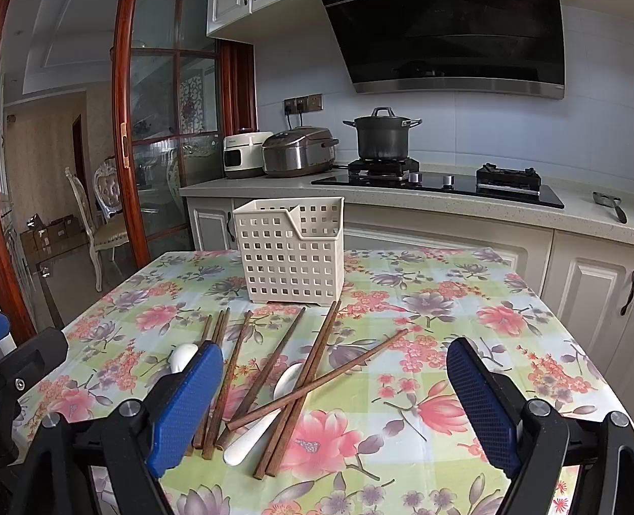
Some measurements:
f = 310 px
From this vantage point, how far off is pixel (218, 98)? [mm] Answer in JSON. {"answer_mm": 1658}
Let me know the depth of pixel (582, 280). [mm] Answer in JSON. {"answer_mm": 579}
Checking: how far is pixel (507, 195) from my camera right now? [mm] Answer in JSON. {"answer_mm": 758}
